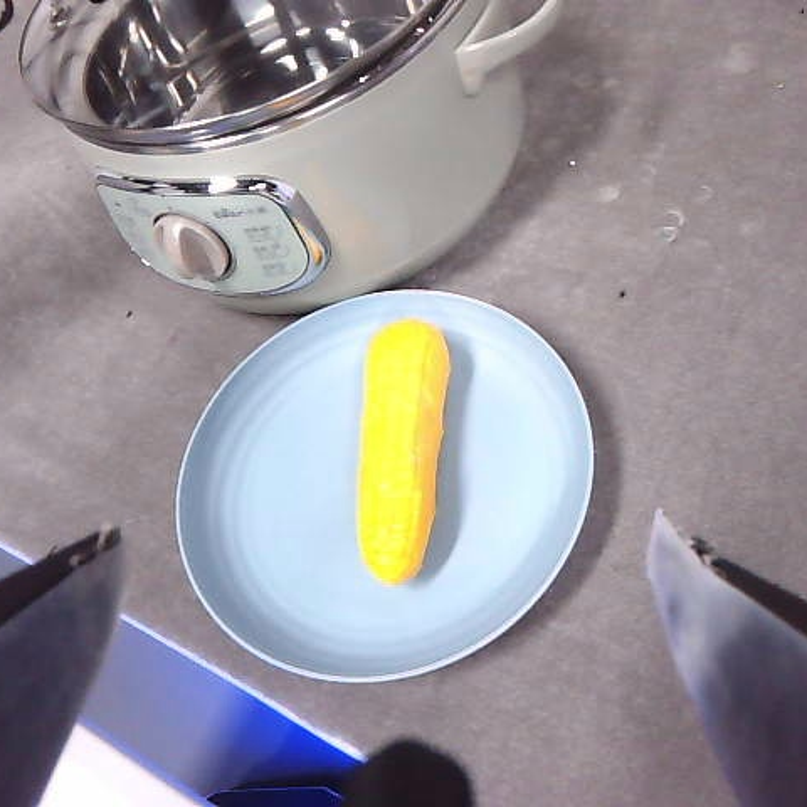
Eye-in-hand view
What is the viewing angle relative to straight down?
34°
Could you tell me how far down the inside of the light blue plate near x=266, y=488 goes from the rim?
0.7 in
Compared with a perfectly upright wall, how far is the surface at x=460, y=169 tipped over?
0°
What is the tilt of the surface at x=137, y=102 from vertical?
11°
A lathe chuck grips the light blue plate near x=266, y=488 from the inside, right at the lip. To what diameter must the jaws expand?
7.6 in
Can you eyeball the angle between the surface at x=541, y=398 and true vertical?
63°
